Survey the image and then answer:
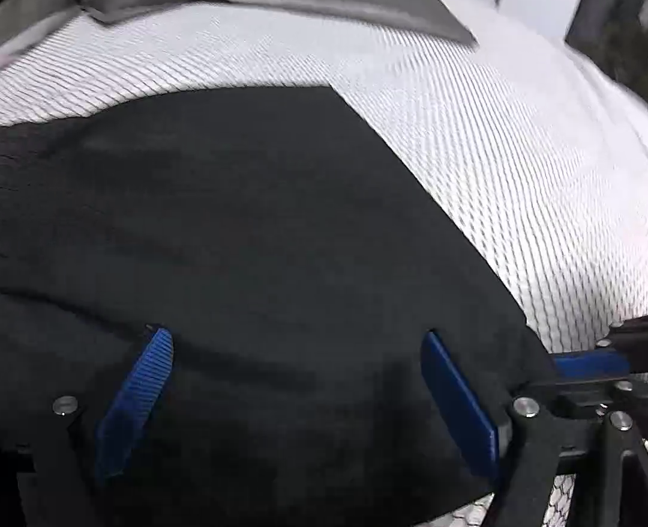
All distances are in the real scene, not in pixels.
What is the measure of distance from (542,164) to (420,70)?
8.48 inches

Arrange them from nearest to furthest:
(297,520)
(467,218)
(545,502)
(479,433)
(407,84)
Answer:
(545,502) → (479,433) → (297,520) → (467,218) → (407,84)

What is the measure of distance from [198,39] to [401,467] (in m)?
0.551

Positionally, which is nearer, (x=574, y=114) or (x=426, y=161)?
(x=426, y=161)

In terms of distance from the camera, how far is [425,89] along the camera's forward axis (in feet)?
1.363

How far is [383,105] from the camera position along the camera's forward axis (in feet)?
1.199

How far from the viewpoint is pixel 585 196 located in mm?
348

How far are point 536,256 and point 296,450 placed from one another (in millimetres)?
239

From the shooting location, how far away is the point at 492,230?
27.4cm

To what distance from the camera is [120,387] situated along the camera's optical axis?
76 millimetres

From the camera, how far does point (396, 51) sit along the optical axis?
0.484m

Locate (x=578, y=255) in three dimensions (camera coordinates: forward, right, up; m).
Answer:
(0.280, 0.233, 0.003)

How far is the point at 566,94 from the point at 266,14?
0.583 m

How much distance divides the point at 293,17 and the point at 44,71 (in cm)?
41.9

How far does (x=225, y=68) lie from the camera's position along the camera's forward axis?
387 mm

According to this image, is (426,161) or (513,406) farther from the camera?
(426,161)

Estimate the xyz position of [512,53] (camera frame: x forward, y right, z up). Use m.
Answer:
(0.609, 0.405, 0.427)

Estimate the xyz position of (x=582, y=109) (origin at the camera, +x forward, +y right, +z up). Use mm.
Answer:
(523, 493, 273)

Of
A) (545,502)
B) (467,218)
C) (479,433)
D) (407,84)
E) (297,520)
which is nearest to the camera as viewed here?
(545,502)

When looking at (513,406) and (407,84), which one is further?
(407,84)

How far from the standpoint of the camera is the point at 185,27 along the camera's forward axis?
0.470 metres

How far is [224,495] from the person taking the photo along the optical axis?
0.387ft

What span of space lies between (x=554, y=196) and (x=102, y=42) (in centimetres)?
64.9
